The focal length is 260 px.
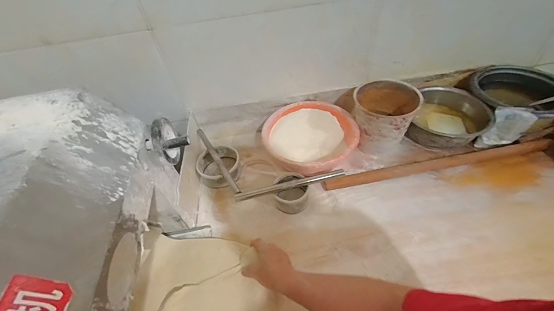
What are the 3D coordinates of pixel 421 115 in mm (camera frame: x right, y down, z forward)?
(419, -116, 748)

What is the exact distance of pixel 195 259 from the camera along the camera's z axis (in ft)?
2.09

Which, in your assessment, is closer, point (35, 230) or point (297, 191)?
point (35, 230)

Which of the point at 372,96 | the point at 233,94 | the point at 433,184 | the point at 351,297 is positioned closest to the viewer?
the point at 351,297

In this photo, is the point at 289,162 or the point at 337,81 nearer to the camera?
the point at 289,162

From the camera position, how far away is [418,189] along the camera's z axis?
690 mm

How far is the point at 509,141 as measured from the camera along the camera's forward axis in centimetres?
69.7

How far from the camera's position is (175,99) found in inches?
32.42

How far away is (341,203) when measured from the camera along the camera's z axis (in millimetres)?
704

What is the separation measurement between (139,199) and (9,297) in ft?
0.71

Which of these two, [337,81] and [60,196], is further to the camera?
[337,81]

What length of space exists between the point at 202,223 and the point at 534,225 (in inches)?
31.39

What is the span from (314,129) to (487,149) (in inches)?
19.23

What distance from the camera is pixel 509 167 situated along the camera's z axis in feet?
2.27

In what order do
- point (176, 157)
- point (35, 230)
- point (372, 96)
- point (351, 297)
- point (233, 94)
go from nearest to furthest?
point (35, 230)
point (351, 297)
point (176, 157)
point (372, 96)
point (233, 94)

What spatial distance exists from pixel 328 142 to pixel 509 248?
0.50 m

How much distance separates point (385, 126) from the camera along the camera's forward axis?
2.193 feet

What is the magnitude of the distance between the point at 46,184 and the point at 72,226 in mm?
63

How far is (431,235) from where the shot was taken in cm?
61.3

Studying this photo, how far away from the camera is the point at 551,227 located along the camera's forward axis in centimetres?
57.9

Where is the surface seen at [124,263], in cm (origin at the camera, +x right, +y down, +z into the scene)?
(-22.6, 16.0, 38.2)

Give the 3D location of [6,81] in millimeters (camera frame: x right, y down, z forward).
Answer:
(-725, -199, 691)

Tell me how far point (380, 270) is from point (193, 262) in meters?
0.44
